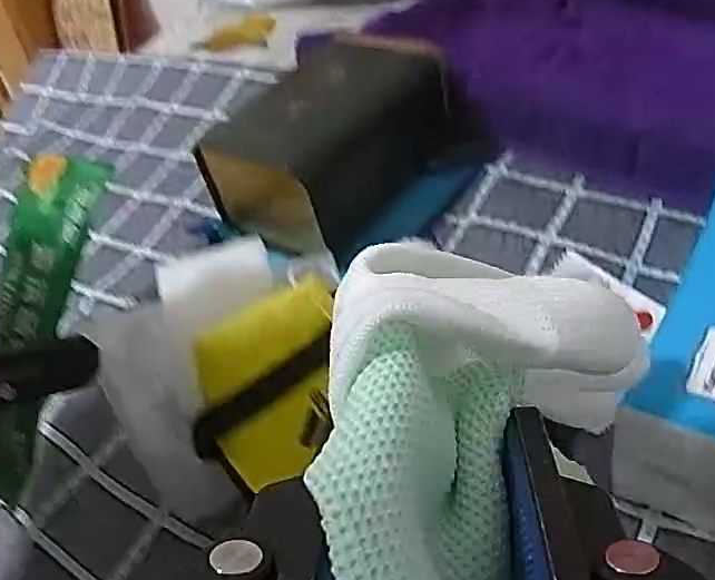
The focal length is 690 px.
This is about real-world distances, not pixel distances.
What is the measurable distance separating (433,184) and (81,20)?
31.35 inches

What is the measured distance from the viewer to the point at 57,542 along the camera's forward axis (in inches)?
9.85

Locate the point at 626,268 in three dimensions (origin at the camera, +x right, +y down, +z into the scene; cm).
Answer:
(12.2, -0.9, 29.5)

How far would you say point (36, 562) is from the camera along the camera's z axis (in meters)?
0.245

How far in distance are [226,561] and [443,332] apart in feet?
0.193

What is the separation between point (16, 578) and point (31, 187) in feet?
0.521

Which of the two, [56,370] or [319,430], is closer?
[56,370]

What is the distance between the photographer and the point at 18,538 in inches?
10.13

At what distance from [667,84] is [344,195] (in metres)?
0.225

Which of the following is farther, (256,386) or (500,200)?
(500,200)

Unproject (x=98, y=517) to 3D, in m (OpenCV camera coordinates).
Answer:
(-0.108, 0.093, 0.258)

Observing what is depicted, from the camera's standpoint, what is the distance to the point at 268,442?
0.730ft

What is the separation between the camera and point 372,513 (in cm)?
9.2

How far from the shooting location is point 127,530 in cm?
25.3

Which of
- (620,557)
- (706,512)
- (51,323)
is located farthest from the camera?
(51,323)

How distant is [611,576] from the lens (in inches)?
2.94

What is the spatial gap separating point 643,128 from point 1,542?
351 mm

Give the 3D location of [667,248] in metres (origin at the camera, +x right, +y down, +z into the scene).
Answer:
(0.144, -0.018, 0.297)

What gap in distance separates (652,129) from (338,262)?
0.165 metres

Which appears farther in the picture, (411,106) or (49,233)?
(411,106)

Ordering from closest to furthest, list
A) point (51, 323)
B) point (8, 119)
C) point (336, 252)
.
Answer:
point (51, 323) → point (336, 252) → point (8, 119)

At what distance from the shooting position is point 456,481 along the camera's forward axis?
4.22 inches

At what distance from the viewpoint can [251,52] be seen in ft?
1.748
